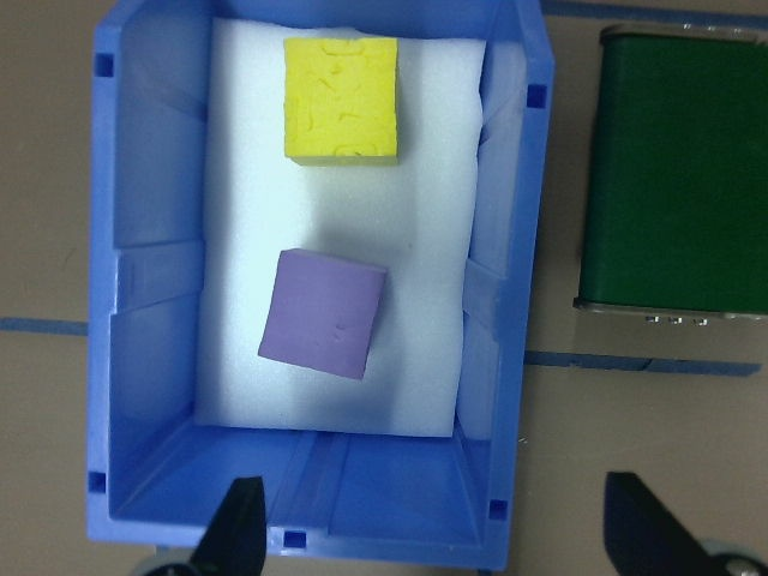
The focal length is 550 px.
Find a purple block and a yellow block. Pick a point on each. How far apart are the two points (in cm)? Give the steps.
Purple block: pixel (322, 312), depth ≈ 29.8 cm
Yellow block: pixel (342, 99), depth ≈ 28.8 cm
Difference across the image ≈ 11.2 cm
Depth difference = 29.8 − 28.8 = 1.0 cm
Total distance = √(difference across the image² + depth difference²) = √(11.2² + 1.0²) = 11.2 cm
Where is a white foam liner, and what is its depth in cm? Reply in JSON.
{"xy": [432, 229], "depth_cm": 35.2}
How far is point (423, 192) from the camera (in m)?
0.350
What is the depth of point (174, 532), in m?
0.266
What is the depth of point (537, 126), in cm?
24.4
